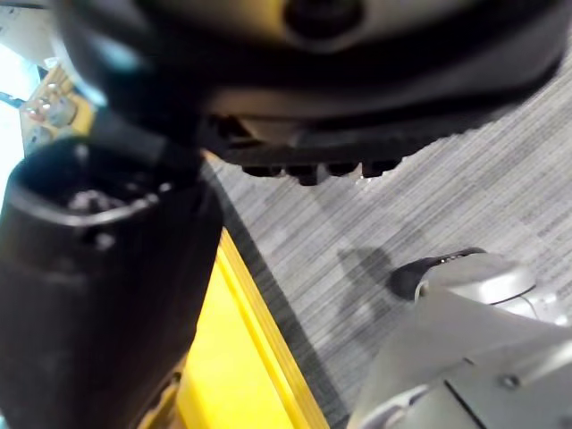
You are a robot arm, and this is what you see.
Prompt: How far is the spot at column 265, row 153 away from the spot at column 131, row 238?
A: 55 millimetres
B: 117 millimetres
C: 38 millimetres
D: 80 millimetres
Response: C

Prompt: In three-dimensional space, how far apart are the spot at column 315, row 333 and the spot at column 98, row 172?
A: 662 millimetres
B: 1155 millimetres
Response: A

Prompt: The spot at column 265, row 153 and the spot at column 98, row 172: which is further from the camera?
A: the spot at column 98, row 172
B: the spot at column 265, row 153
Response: B

